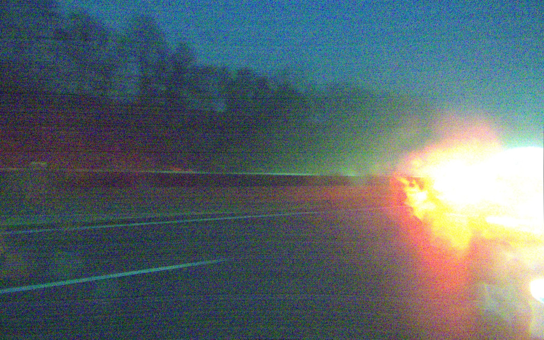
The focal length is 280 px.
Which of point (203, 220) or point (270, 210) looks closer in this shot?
point (203, 220)

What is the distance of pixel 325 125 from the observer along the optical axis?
214 ft

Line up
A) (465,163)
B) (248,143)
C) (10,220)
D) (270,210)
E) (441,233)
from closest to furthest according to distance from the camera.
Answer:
(465,163) → (441,233) → (10,220) → (270,210) → (248,143)

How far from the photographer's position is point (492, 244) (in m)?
5.80

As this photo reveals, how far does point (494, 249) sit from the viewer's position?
553cm

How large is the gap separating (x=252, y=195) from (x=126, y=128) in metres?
31.1

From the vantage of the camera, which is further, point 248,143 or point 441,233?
point 248,143

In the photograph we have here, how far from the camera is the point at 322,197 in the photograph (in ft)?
41.3

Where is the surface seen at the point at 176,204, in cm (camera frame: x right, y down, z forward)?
(-331, 108, 944)

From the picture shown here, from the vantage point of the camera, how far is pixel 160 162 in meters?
33.8

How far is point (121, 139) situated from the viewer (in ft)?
110

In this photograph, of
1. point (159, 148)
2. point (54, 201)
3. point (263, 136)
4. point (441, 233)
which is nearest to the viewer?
point (441, 233)

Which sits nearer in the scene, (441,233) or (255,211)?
(441,233)

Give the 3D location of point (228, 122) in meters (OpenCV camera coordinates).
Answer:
(-7.41, -7.74, 45.60)

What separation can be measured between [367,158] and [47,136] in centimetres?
4922

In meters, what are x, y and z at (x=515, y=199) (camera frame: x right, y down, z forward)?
(4.56, 0.50, 5.28)

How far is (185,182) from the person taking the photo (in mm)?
10108

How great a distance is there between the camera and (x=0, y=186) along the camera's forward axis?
7.39 m

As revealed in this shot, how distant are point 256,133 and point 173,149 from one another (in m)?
13.7

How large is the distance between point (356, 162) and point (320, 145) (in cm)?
728

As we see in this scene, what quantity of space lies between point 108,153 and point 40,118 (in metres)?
8.57

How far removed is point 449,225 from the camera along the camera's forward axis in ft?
19.2

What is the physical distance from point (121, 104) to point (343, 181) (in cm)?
4431
